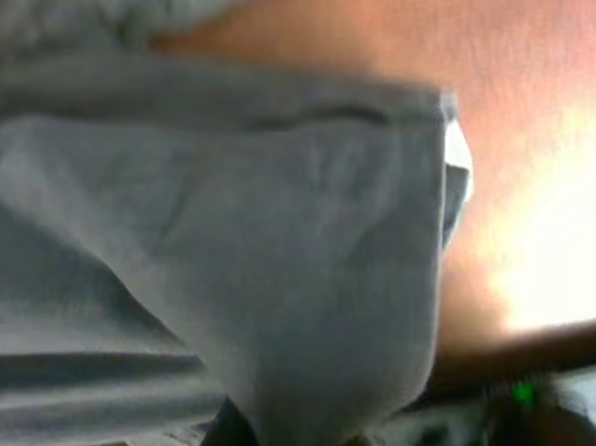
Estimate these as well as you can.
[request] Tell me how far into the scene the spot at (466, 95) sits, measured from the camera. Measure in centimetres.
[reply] 27.5
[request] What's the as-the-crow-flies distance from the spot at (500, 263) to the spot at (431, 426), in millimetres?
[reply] 106
